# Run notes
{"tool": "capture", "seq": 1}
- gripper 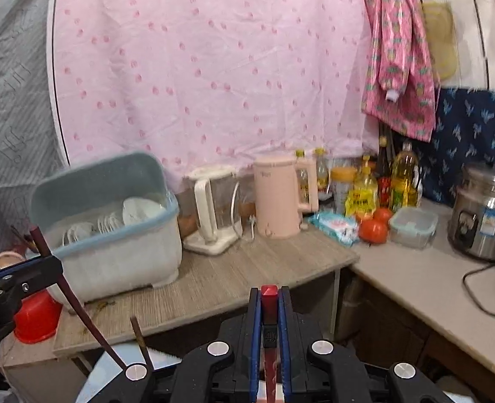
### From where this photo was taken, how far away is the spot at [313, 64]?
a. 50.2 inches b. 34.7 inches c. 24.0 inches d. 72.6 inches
b

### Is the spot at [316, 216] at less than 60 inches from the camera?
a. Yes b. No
a

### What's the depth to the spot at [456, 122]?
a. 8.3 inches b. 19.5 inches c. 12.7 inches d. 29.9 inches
d

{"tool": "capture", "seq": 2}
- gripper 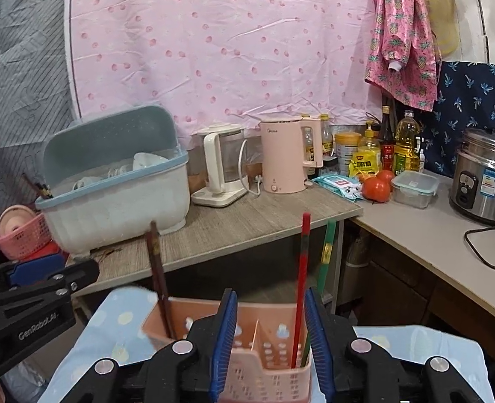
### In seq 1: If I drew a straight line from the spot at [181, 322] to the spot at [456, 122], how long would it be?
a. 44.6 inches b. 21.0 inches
a

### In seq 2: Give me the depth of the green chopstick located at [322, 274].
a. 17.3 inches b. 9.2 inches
b

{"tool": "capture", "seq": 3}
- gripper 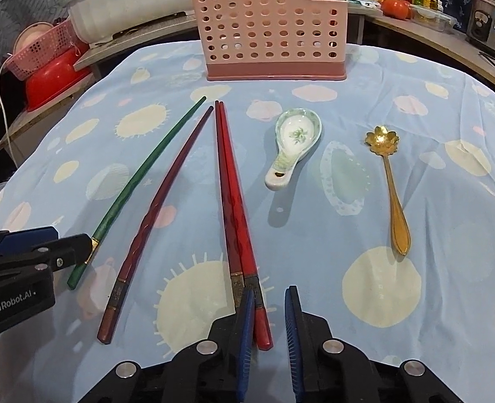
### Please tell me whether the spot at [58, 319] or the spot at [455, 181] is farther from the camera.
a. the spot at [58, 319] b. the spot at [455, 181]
b

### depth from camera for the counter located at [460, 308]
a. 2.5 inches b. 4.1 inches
b

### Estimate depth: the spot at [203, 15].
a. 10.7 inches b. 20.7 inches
a

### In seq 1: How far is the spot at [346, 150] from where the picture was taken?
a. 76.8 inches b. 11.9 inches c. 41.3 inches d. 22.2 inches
c

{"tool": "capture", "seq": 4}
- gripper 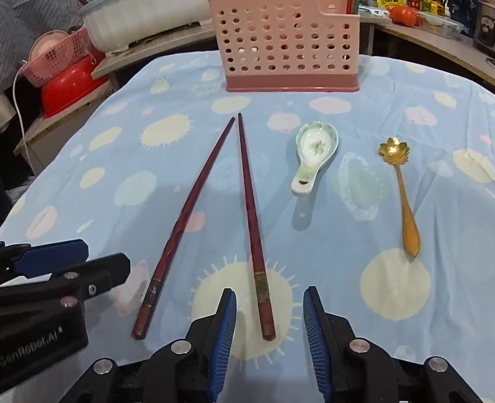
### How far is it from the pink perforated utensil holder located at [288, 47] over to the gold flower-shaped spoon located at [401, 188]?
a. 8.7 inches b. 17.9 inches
a

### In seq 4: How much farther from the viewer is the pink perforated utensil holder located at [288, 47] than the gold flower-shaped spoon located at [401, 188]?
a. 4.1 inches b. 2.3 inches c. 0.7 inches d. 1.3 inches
a

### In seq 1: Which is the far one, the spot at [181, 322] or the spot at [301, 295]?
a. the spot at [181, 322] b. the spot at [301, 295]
b

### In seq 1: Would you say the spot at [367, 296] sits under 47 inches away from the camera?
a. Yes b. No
a

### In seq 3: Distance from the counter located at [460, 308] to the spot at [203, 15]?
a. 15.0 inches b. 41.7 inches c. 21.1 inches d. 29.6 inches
a

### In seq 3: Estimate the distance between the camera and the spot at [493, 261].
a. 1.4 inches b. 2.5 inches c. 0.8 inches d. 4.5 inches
d

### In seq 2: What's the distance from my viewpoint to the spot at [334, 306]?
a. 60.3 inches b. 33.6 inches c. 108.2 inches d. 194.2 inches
b

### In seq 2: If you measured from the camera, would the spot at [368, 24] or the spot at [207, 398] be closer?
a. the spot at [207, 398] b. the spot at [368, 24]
a

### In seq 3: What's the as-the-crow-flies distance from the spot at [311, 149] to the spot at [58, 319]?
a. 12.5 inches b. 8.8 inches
b

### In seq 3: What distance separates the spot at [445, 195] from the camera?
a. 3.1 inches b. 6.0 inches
b

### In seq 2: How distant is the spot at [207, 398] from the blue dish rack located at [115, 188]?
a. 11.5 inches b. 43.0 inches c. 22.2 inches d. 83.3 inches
c

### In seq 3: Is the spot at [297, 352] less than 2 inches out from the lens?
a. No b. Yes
a

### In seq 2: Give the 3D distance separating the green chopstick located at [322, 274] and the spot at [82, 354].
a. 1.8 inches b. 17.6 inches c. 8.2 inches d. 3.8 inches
b

